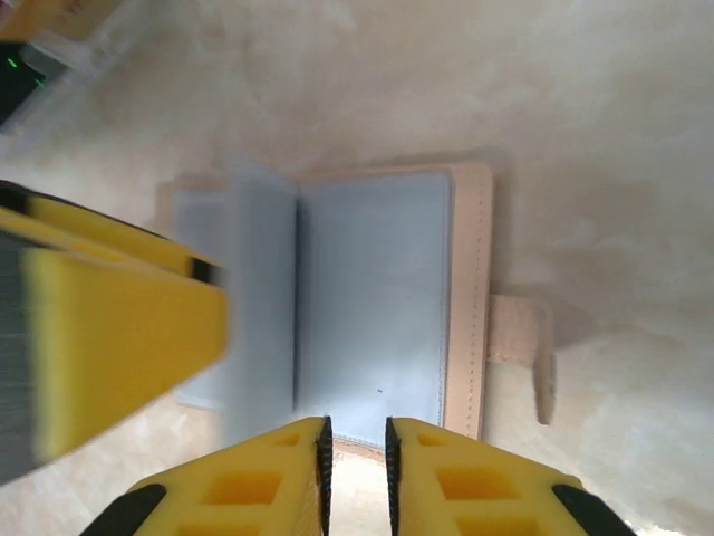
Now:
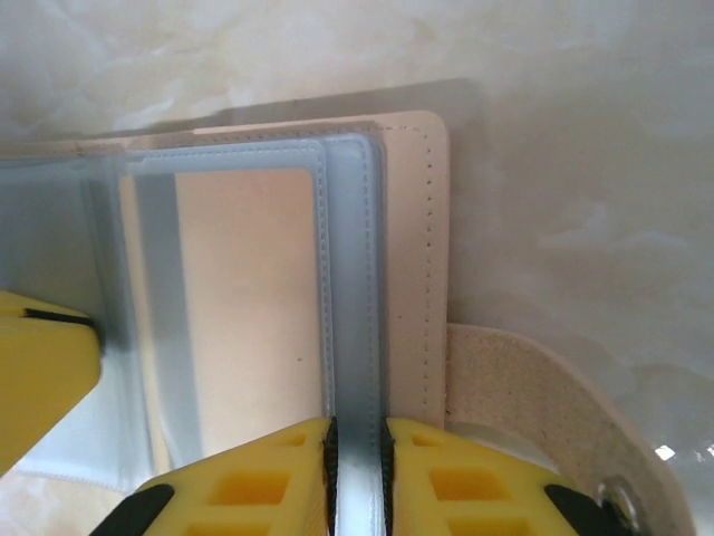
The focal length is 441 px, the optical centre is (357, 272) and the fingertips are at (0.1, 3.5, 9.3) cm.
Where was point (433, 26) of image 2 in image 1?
[484, 116]
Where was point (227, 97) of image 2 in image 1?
[356, 154]
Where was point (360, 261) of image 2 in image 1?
[437, 258]
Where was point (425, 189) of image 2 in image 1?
[478, 211]
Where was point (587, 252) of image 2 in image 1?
[576, 251]
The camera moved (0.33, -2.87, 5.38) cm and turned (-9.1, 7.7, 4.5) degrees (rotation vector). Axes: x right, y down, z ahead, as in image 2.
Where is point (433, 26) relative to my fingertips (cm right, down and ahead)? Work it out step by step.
Same point in image 1: (484, 116)
Lens distortion: small, but the shift is too small to rely on once the turn is undone
Depth ≈ 8.5 cm
Right of the camera = (x - centre x) · depth / focal length = (433 - 357) · 8.5 / 441 = 1.5 cm
Down from the camera = (y - centre y) · depth / focal length = (26 - 272) · 8.5 / 441 = -4.7 cm
From the fingertips = (right, down, depth) - fingertips = (1.5, -4.7, 8.5) - (0.1, 3.5, 9.3) = (1.4, -8.2, -0.8) cm
Between the fingers? no
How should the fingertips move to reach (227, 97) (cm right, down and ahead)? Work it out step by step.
Same point in image 1: (356, 154)
Lens distortion: small
With the camera's turn undone = (356, 154) rotated by (9.1, -7.7, -4.5) degrees = (282, 76)
Shift in x = 282 - 227 = 55 px
Pixels from centre = 282 - 357 = -75 px
Depth = (focal length · move right - pixels from centre · move ahead) / shift = (441 · 0.33 - (-75) · 5.38) / 55 = (145.53 - (-403.5)) / 55 = 549.03 / 55 = 10.0 cm
Right of the camera = (x - centre x) · depth / focal length = (227 - 357) · 10.0 / 441 = -2.9 cm
Down from the camera = (y - centre y) · depth / focal length = (97 - 272) · 10.0 / 441 = -4.0 cm
From the fingertips = (right, down, depth) - fingertips = (-2.9, -4.0, 10.0) - (0.1, 3.5, 9.3) = (-3.0, -7.5, 0.7) cm
Between the fingers? no
